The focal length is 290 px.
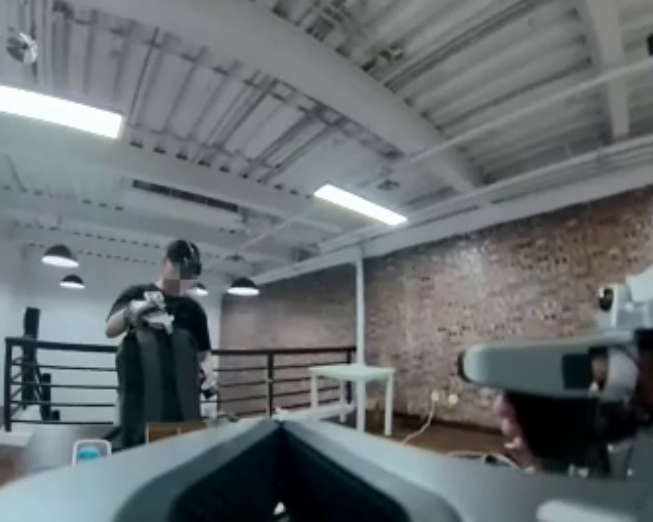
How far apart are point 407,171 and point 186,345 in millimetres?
3215

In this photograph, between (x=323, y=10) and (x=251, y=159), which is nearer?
(x=323, y=10)

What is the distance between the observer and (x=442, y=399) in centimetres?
350.7

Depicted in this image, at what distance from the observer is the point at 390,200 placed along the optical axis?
4.237 m

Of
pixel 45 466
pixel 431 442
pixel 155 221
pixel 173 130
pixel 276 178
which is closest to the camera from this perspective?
pixel 45 466

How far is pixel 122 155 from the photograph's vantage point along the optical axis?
2452 millimetres

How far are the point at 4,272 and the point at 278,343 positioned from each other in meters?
5.709

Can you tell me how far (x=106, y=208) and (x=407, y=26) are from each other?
4485 mm

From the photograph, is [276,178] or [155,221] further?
[155,221]

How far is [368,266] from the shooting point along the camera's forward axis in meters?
4.818

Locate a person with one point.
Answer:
[190,311]

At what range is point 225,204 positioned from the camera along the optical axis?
3.648m

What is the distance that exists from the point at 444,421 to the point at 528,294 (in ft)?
6.016

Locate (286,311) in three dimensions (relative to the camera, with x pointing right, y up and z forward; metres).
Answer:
(-0.829, -1.072, 6.089)

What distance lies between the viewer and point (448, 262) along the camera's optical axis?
3.854m

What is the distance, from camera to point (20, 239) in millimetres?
3671

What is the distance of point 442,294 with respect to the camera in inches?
150.89

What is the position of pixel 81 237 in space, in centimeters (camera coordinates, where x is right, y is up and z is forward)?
(-474.8, 52.7, 454.4)
